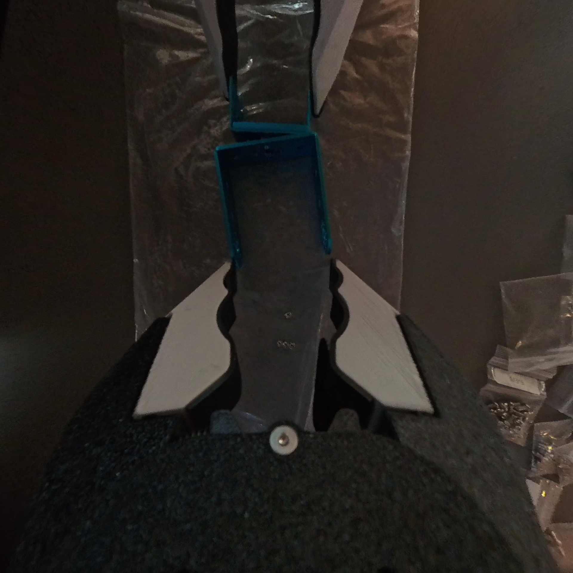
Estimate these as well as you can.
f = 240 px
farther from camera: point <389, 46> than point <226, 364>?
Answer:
yep
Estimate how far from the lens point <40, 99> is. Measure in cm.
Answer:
15.2 cm
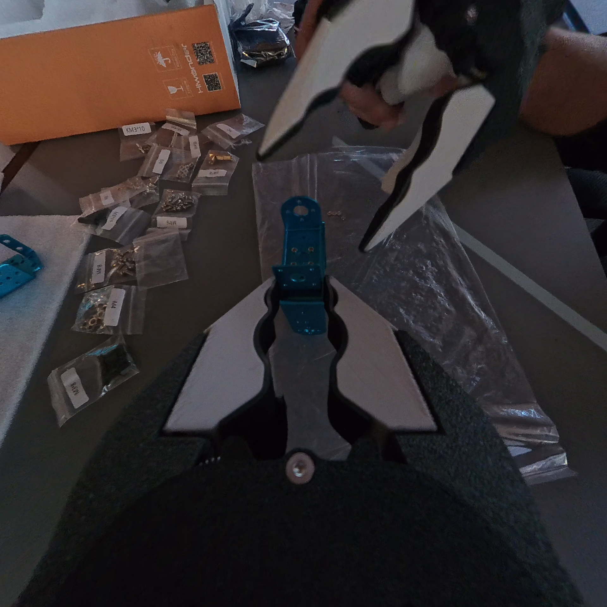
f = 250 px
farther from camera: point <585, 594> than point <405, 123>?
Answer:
nope
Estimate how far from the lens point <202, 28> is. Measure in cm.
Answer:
24.1 cm
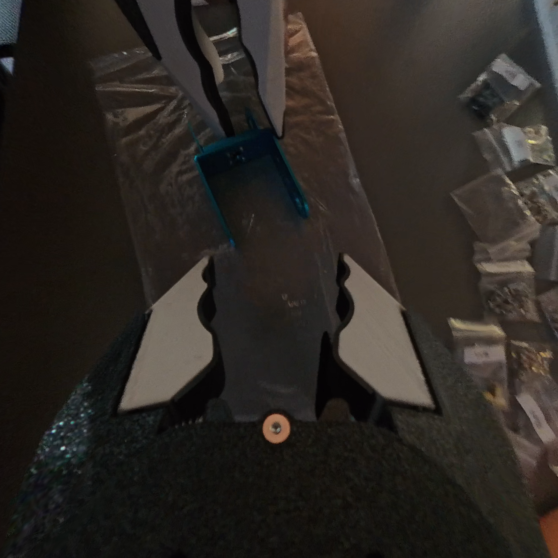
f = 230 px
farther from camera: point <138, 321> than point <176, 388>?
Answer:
yep
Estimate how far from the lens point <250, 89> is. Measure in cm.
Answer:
18.9 cm
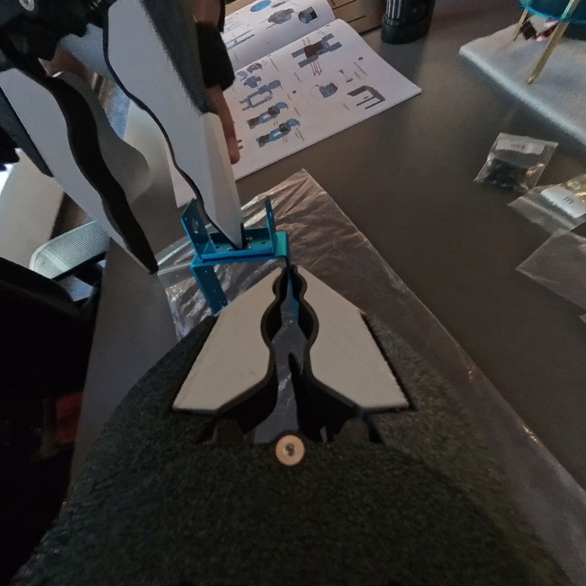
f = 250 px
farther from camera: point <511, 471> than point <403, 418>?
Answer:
yep
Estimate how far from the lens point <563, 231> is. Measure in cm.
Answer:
16.5 cm
